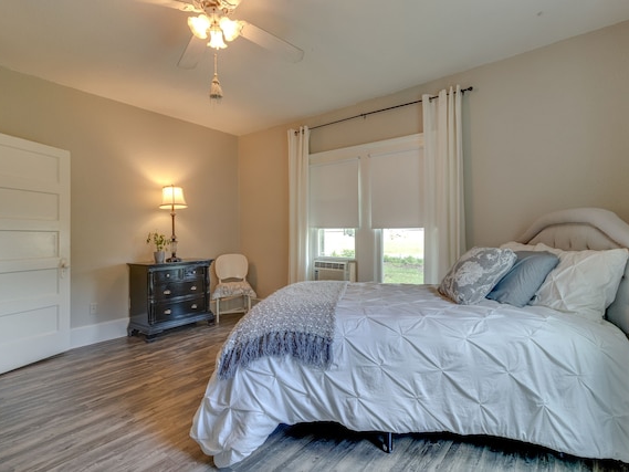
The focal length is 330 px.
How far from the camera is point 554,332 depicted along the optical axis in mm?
1511

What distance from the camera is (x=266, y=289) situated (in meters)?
4.72

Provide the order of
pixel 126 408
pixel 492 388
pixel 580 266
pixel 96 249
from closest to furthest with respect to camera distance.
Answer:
pixel 492 388 → pixel 580 266 → pixel 126 408 → pixel 96 249

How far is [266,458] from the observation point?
1696 millimetres

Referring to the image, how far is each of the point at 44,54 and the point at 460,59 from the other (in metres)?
3.52

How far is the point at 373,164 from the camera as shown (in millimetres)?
3664

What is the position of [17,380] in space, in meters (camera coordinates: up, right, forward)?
(-1.16, -2.38, 2.67)

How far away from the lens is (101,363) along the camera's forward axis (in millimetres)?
3021

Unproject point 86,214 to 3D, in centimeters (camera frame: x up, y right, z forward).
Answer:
(23, -243, 355)

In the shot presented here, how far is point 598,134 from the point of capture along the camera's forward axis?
241 cm

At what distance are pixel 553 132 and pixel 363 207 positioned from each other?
1.89 metres

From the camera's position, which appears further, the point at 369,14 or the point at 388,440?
the point at 369,14

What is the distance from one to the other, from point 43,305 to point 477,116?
14.4 feet

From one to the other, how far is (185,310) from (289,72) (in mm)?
2857

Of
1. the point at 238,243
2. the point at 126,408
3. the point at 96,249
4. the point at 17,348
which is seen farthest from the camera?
the point at 238,243

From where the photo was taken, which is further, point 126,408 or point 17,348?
point 17,348

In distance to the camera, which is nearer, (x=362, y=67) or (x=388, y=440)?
(x=388, y=440)

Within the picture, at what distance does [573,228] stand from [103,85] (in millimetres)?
4347

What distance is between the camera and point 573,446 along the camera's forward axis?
145cm

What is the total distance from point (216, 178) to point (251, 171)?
518mm

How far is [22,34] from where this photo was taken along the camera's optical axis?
2.50 m

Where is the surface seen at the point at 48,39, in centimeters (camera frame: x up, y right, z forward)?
(151, -204, 255)

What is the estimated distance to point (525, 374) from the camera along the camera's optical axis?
4.88 feet
